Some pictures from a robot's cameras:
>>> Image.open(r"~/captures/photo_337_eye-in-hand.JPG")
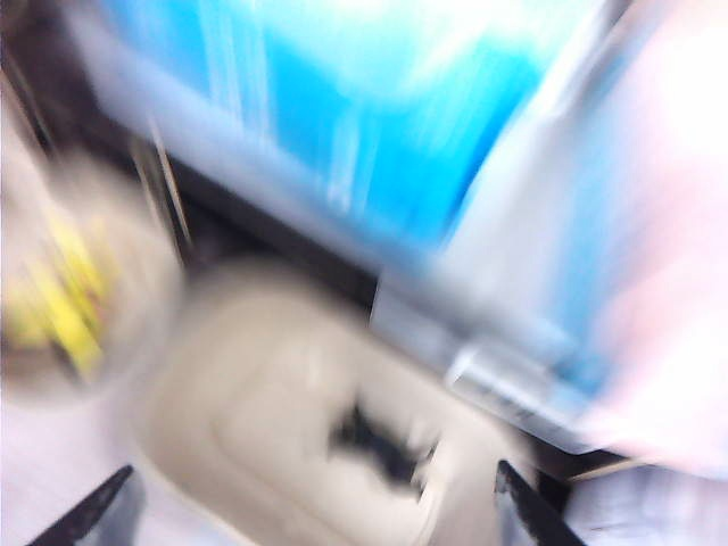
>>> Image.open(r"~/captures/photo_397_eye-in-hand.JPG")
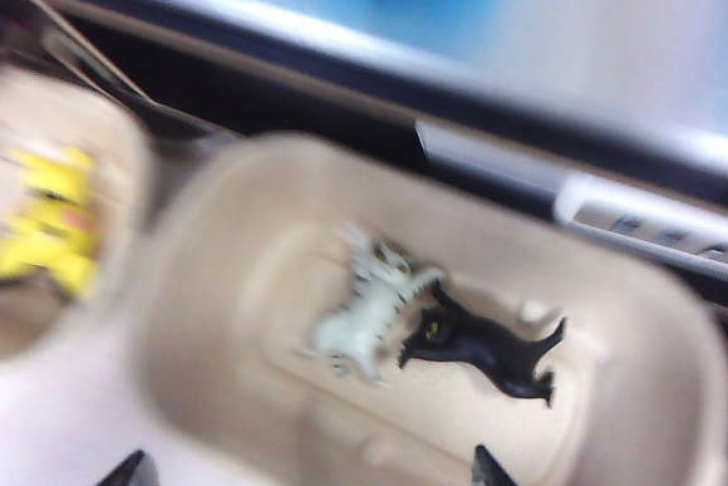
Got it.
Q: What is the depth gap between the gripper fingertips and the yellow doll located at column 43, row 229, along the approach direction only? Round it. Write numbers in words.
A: fifteen centimetres
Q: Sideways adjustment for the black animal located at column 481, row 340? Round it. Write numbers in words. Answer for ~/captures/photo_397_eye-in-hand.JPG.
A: five centimetres right
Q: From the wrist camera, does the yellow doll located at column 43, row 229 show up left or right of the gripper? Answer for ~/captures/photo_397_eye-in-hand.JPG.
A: left
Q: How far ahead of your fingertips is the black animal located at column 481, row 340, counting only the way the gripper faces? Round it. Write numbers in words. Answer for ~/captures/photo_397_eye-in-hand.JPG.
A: ten centimetres
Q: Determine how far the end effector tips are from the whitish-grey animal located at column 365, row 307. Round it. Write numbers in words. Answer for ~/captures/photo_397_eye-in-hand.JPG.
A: fourteen centimetres
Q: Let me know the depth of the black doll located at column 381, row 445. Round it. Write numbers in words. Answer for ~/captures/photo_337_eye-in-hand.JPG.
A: twenty-eight centimetres
